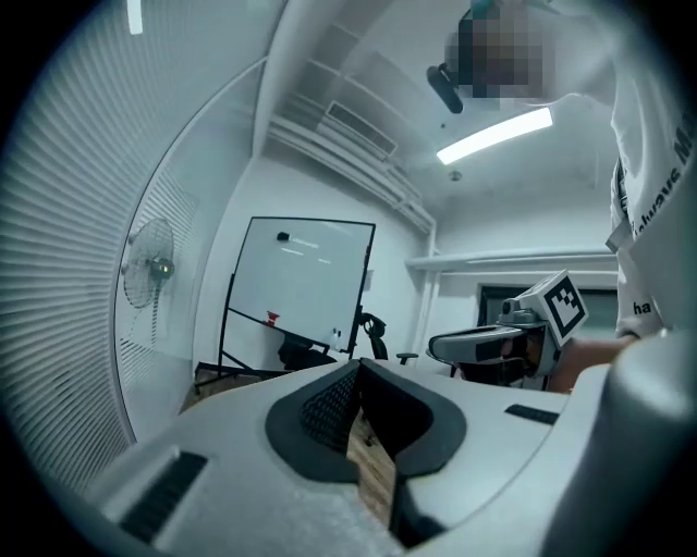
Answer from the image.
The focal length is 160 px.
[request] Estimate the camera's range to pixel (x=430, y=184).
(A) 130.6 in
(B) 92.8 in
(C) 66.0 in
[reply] B
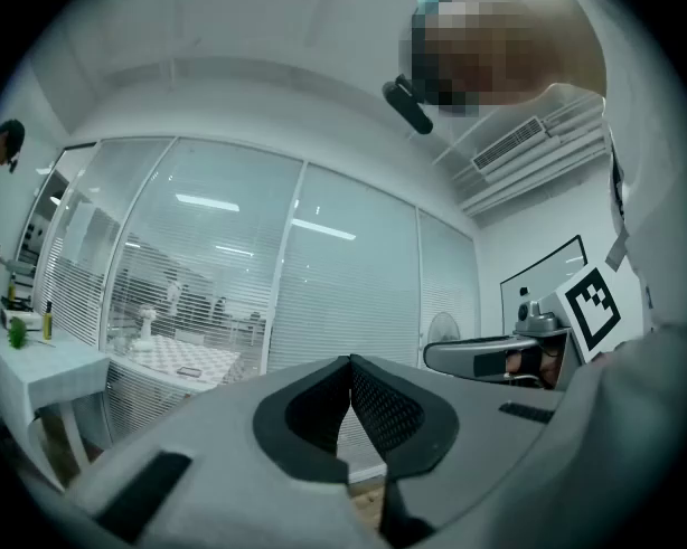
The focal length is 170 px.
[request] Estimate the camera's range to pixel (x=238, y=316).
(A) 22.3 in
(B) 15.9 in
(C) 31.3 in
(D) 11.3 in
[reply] C
